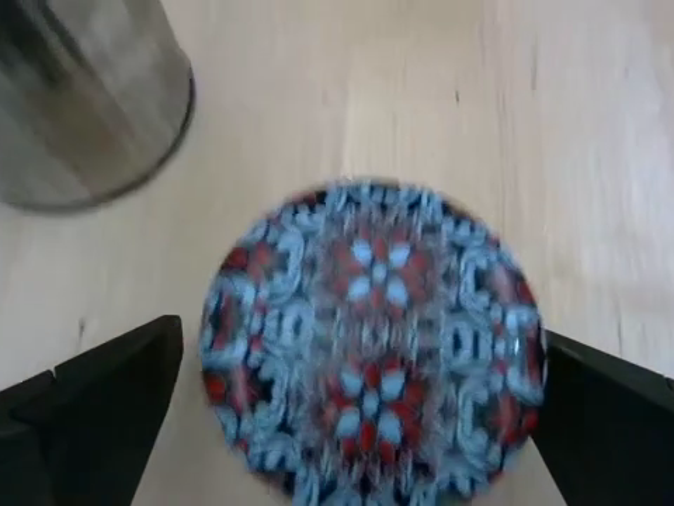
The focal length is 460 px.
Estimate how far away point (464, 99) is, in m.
0.14
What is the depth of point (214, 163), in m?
0.14
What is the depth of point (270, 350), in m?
0.08
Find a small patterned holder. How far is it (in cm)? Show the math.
Location: (374, 345)
Opposite edges: (201, 342), (544, 342)
Apparent size = 544 - 201 = 343 px
Physical size ≈ 6.0 cm
Distance from the camera = focal length * physical size / apparent size = 460 * 6.0 / 343 = 8.0 cm
